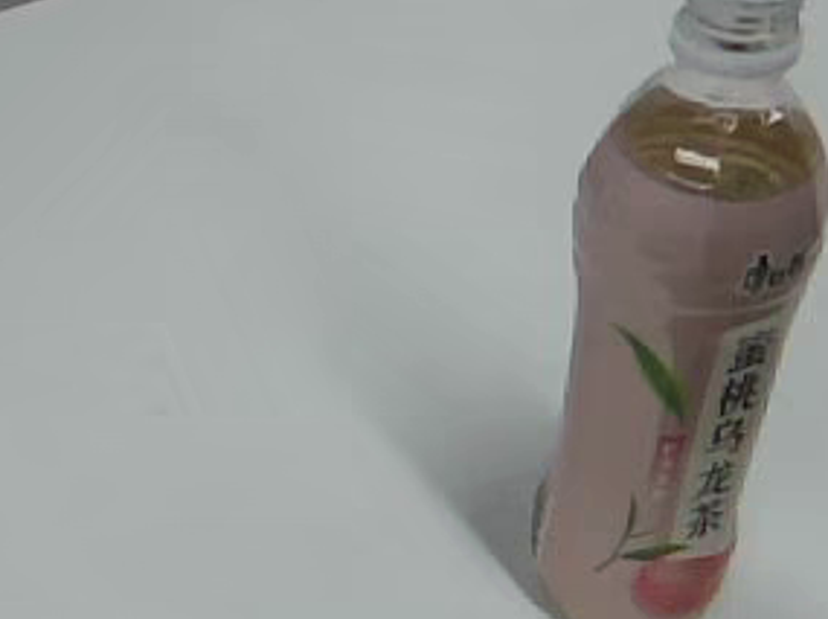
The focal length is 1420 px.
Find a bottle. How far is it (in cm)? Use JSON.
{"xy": [704, 190], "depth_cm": 33.1}
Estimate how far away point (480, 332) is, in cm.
55.1
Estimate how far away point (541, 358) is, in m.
0.540
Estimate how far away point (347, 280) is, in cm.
57.4
